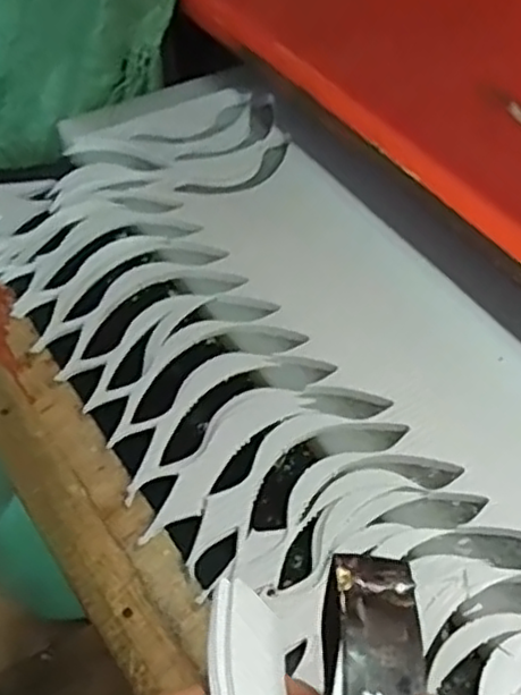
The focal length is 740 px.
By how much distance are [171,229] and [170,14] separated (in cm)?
29.9

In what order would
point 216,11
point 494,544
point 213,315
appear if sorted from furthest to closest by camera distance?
point 216,11 → point 213,315 → point 494,544

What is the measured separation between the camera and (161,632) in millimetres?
462

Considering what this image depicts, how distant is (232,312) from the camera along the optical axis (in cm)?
66.5

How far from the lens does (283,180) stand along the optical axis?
787 mm

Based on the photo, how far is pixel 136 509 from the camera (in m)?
0.56

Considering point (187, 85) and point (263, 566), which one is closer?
point (263, 566)

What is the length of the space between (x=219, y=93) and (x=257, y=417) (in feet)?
1.50

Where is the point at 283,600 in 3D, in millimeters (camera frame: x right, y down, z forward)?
(16, 177, 503)

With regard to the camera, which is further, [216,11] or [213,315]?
[216,11]

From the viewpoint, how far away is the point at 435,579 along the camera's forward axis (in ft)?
1.59

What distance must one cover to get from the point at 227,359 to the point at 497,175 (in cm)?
27.7

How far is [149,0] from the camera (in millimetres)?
875

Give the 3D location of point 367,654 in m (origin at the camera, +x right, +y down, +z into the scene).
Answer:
(0.044, 0.126, 0.290)

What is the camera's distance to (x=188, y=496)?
1.812ft

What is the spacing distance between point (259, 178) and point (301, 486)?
0.38m

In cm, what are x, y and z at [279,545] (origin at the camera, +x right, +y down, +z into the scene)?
(1.4, 14.3, 52.1)

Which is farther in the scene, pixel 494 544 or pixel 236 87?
pixel 236 87

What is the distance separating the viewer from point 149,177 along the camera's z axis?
791mm

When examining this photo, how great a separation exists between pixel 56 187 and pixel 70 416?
286 millimetres

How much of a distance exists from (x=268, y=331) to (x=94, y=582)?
0.884ft

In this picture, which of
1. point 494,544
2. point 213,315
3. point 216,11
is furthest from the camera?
point 216,11

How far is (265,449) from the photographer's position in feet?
1.87
